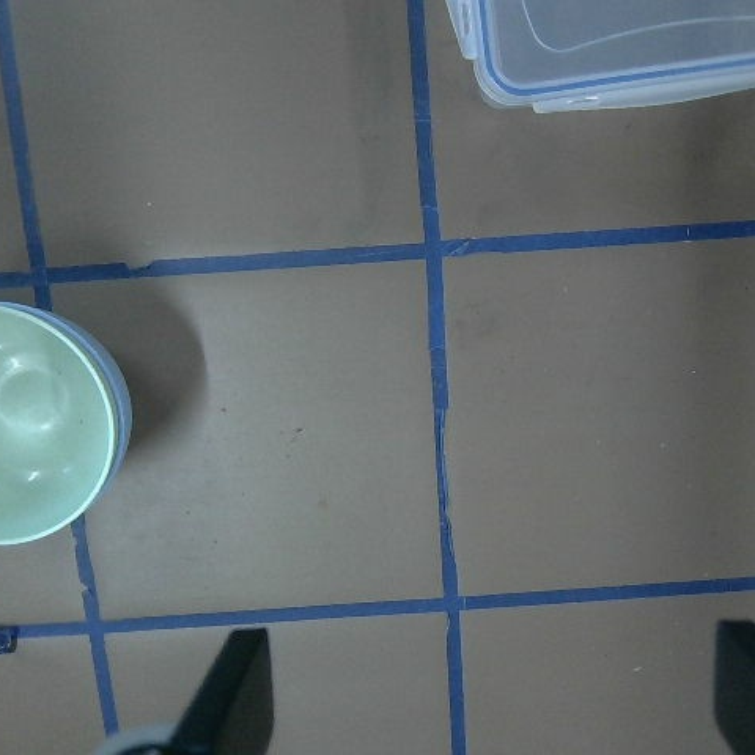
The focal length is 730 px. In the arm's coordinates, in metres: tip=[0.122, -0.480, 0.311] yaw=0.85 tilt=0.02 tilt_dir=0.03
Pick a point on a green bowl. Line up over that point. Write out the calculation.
Green bowl: at (27, 444)
Where the gripper would land: (447, 405)
Offset right in the image ≈ -0.265 m
Offset up in the image ≈ -0.015 m
Image right, in the arm's axes = (cos(yaw), sin(yaw)) = (cos(0.85), sin(0.85)) = (0.660, 0.751)
Image up, in the arm's axes = (-sin(yaw), cos(yaw)) = (-0.751, 0.660)
Move = offset right × image right + offset up × image up = -0.265 × (0.660, 0.751) + (-0.015) × (-0.751, 0.660) = (-0.164, -0.209) m
Target = tip + move = (0.122, -0.480) + (-0.164, -0.209) = (-0.042, -0.689) m
Distance to move = √((-0.164)² + (-0.209)²) = 0.266 m
Lined up before moving (within 0.02 m)? 0.266 ≥ 0.02, so no
